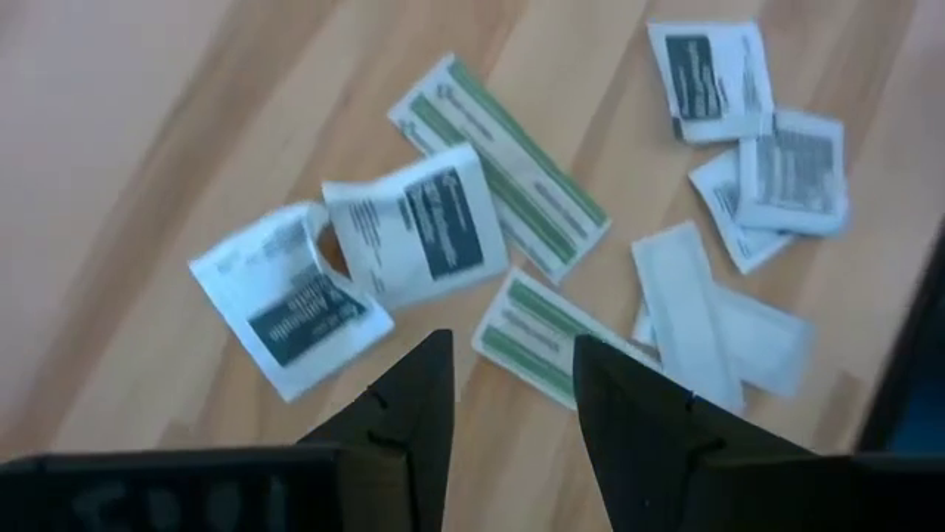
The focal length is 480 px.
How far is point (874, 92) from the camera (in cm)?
21.9
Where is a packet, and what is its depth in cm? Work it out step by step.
Pixel: (303, 319)
Endpoints: (248, 226), (342, 365)
Apparent size = √((342 - 248)² + (365 - 226)²) = 168 px
True size ≈ 5.6 cm
Depth = focal length × true size / apparent size = 480 × 5.6 / 168 = 16.0 cm
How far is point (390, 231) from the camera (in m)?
0.168
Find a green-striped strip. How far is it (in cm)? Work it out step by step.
Pixel: (464, 79)
Endpoints: (452, 64), (603, 223)
Apparent size = √((603 - 452)² + (223 - 64)²) = 219 px
True size ≈ 8.2 cm
Depth = focal length × true size / apparent size = 480 × 8.2 / 219 = 18.0 cm
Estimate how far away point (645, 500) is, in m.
0.072
